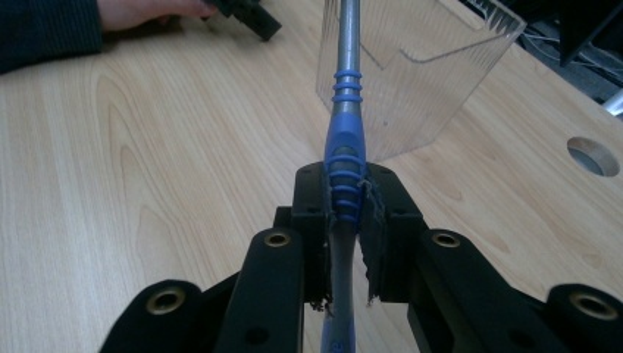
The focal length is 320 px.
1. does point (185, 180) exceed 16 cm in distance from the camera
yes
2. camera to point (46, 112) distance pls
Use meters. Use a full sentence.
Relative to the camera, point (46, 112) sits at a depth of 0.254 m.
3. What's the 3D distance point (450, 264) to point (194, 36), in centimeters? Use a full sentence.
As the crow flies, point (450, 264) to point (194, 36) is 34.9 cm.
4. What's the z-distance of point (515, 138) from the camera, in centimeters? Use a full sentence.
From the viewpoint of this photo, point (515, 138) is 31.1 cm away.
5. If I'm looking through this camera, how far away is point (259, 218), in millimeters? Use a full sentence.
The camera is separated from point (259, 218) by 227 mm.
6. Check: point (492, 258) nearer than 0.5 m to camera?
yes
